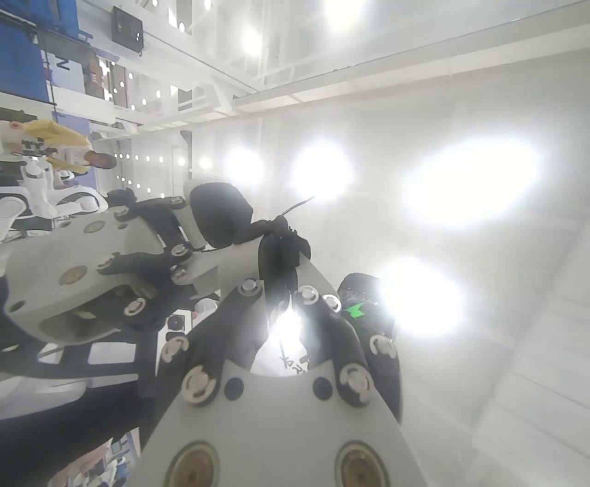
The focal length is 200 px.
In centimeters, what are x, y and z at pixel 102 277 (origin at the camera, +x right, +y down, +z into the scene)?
(-8.8, 1.7, 10.0)

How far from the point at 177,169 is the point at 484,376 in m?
8.175

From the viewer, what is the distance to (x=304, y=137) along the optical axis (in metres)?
4.481

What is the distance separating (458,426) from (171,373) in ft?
19.028

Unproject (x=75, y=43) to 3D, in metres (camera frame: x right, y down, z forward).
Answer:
(-3.557, -3.394, 3.503)

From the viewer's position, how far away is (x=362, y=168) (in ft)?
13.086

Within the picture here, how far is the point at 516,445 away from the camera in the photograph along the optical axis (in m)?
3.369

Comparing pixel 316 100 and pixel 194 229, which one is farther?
pixel 316 100

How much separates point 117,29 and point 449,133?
582.9cm

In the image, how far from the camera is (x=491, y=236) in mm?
3216

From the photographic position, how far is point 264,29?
14.072 feet

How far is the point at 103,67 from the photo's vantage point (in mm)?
4502

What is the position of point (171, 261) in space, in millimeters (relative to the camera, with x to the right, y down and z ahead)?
(-71, 12, 129)

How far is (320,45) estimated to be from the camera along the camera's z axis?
4057mm

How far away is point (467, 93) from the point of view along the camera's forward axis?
322.9 cm

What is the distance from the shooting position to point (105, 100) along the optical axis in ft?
15.366

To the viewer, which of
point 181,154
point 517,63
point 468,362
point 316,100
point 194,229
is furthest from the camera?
point 181,154

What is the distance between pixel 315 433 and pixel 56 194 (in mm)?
2531

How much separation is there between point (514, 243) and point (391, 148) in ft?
7.870

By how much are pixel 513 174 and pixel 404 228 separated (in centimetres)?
158.8

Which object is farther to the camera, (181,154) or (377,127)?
(181,154)

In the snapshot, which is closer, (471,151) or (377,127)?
(471,151)

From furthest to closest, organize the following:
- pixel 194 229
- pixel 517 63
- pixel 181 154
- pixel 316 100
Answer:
pixel 181 154, pixel 316 100, pixel 517 63, pixel 194 229
